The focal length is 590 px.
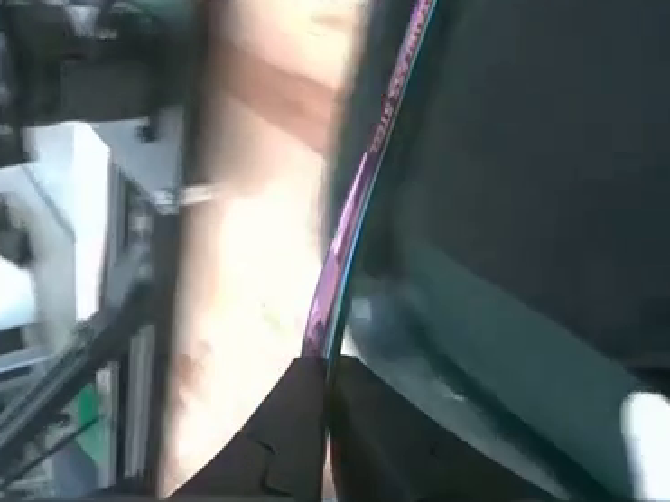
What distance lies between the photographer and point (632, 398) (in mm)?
157

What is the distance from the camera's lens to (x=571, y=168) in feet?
0.524

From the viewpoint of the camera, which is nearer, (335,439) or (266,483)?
(266,483)

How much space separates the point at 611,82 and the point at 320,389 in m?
0.108

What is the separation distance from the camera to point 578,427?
0.567 feet

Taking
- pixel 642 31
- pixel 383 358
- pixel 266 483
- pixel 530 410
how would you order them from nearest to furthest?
pixel 266 483, pixel 642 31, pixel 530 410, pixel 383 358

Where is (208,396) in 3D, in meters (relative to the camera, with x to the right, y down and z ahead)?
(-0.082, 0.094, 0.371)

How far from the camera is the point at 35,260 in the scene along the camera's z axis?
3744 mm

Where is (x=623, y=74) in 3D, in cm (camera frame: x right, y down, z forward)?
(6.7, -4.1, 14.7)

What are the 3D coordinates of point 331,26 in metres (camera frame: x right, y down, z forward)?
(-0.002, -0.084, 0.226)

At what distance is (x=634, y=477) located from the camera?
6.41 inches

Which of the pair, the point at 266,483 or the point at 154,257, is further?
the point at 154,257

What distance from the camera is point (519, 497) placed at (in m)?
0.059

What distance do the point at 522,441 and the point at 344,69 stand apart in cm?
14.3

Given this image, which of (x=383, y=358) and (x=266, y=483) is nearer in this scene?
(x=266, y=483)

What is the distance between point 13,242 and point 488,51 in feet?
13.634

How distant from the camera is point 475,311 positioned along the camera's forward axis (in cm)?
19.2

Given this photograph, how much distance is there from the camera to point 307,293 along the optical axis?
0.877 ft

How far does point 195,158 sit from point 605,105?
208mm

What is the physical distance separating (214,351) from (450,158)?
216 mm

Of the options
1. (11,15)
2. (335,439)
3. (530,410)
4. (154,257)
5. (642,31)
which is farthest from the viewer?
(154,257)

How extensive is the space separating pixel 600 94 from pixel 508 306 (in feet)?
0.209

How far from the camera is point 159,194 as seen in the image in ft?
1.009
